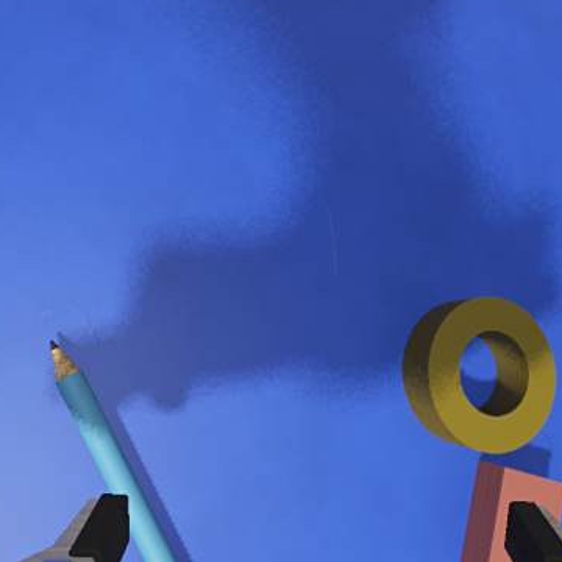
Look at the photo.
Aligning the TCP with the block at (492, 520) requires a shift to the right.
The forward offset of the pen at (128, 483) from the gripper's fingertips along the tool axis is 33 mm.
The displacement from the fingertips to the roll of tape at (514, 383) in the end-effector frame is 82 mm to the right, 0 mm up and 82 mm forward.
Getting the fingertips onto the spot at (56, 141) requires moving 86 mm to the left, 94 mm up and 69 mm forward.
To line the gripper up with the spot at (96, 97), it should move 75 mm to the left and 110 mm up.
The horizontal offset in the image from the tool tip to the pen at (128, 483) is 57 mm to the left.
